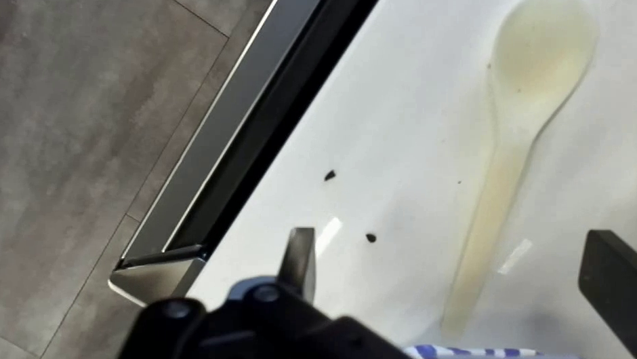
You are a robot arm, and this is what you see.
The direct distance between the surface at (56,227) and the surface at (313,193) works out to 1158mm.
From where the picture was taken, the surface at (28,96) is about 1114mm away.
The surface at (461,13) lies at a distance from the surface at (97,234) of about 1169mm.
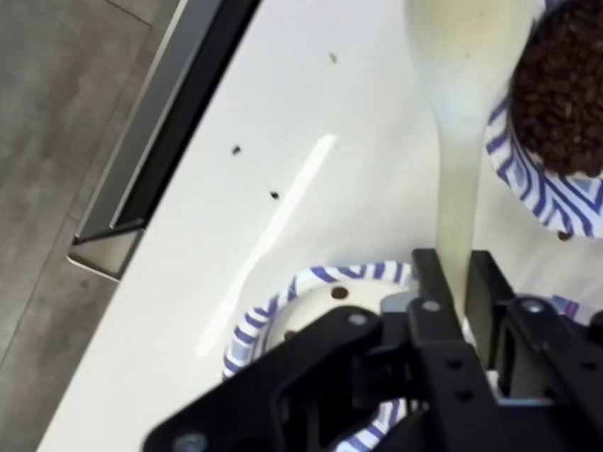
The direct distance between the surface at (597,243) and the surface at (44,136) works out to 1139mm.
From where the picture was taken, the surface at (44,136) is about 1163mm away.
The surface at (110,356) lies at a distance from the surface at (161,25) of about 899mm.
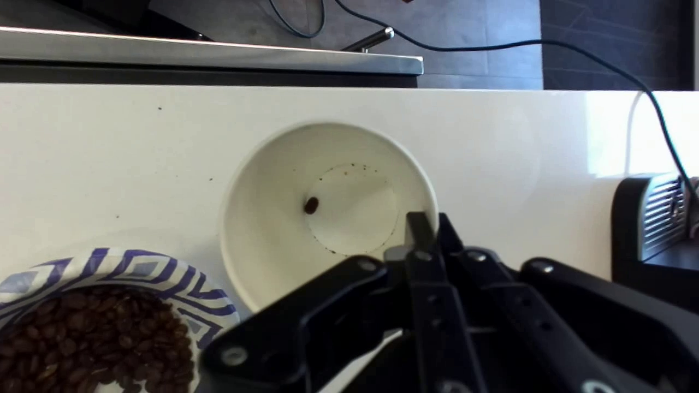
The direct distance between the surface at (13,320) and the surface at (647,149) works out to 813mm.
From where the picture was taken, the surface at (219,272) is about 262mm away.
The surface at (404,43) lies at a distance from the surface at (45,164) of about 1404mm.
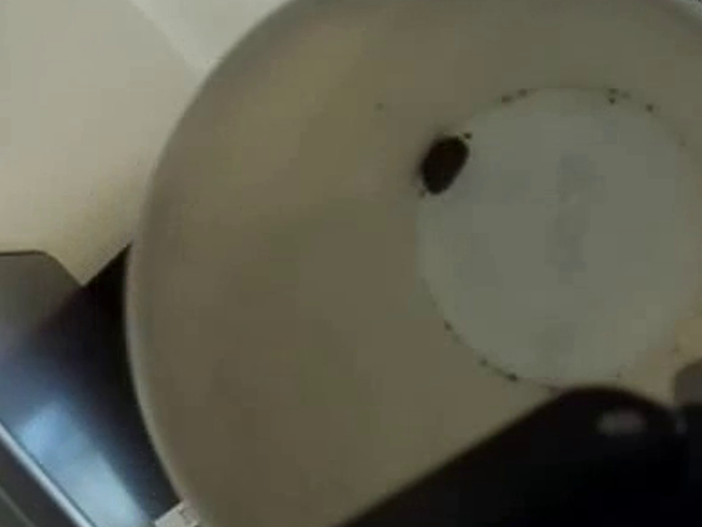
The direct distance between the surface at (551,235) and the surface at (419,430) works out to 36mm.
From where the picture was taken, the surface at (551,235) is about 202mm away.
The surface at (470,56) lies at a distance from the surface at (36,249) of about 520mm.
